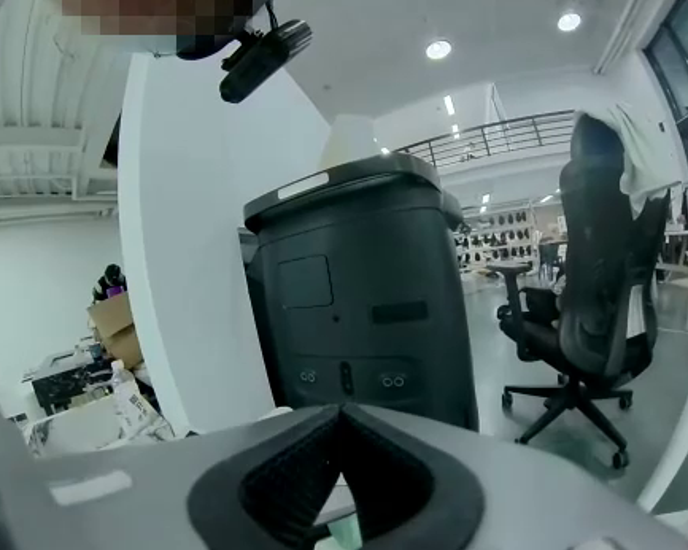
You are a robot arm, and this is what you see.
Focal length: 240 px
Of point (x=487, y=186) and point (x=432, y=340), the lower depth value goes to point (x=432, y=340).
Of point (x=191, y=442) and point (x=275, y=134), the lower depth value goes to point (x=191, y=442).
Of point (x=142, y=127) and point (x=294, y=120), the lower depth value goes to point (x=142, y=127).
